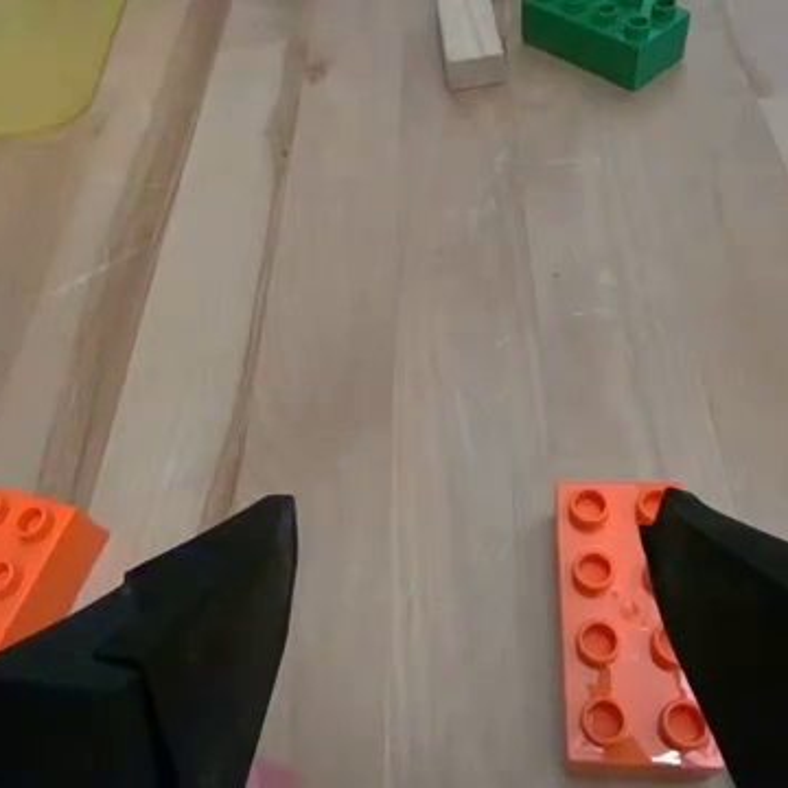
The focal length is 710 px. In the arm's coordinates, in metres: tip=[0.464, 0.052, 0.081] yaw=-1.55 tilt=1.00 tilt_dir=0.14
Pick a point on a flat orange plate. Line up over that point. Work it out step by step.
Flat orange plate: pixel (627, 635)
Spot straight below the gripper: (511, 666)
Offset right in the picture ≈ 0.026 m
Offset up in the picture ≈ 0.000 m
Picture right, in the arm's axes = (cos(yaw), sin(yaw)) = (cos(-1.55), sin(-1.55)) = (0.021, -1.000)
Picture up, in the arm's axes = (-sin(yaw), cos(yaw)) = (1.000, 0.021)
Move = offset right × picture right + offset up × picture up = 0.026 × (0.021, -1.000) + 0.000 × (1.000, 0.021) = (0.001, -0.026) m
Goal = tip + move = (0.464, 0.052) + (0.001, -0.026) = (0.465, 0.026) m
Distance to move = √(0.001² + (-0.026)²) = 0.026 m
Lined up before the move (within 0.02 m)? 0.026 ≥ 0.02, so no
